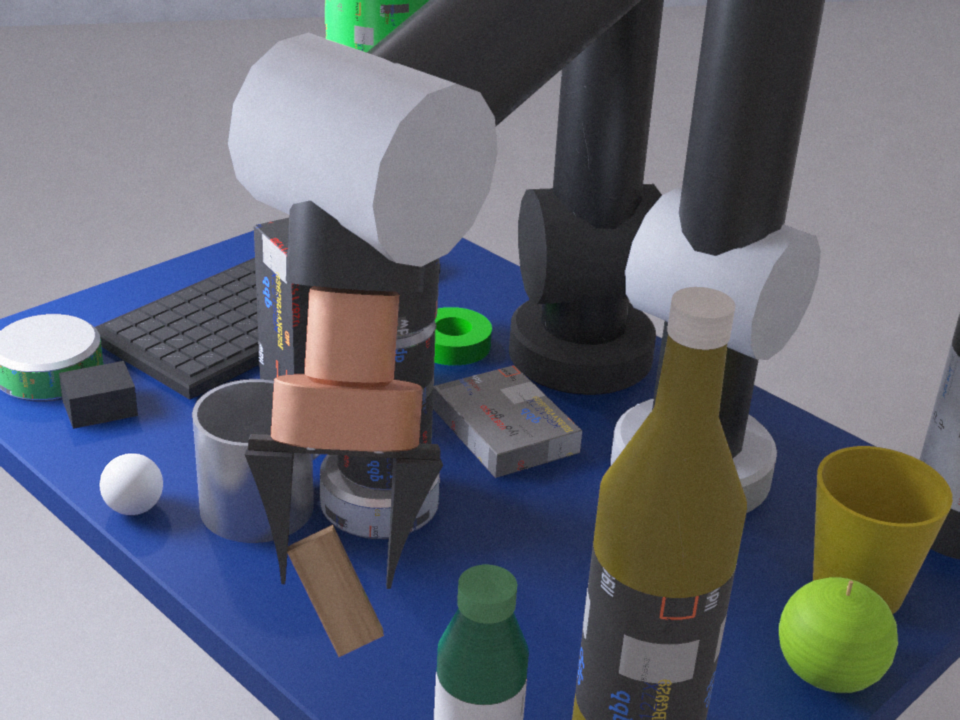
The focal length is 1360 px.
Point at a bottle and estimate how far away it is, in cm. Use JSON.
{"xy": [482, 651], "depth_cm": 68.8}
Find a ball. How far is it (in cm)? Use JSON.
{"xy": [131, 484], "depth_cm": 93.2}
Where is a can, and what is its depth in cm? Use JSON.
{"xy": [45, 354], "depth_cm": 106.5}
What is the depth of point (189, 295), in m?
1.192
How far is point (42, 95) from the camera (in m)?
3.215
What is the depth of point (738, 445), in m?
0.990
